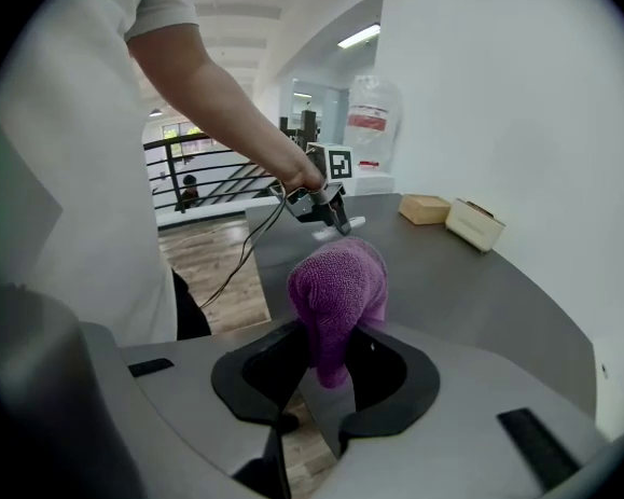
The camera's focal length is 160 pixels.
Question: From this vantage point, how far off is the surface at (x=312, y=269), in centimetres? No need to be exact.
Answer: Roughly 9 cm from the viewpoint.

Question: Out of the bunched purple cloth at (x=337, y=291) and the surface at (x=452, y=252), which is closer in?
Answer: The bunched purple cloth at (x=337, y=291) is nearer.

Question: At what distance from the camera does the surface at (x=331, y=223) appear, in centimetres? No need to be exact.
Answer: The depth is 35 cm.

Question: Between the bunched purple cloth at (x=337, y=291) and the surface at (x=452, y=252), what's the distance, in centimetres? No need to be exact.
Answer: I'd say 54 cm.

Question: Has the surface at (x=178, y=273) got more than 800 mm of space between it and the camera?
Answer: yes

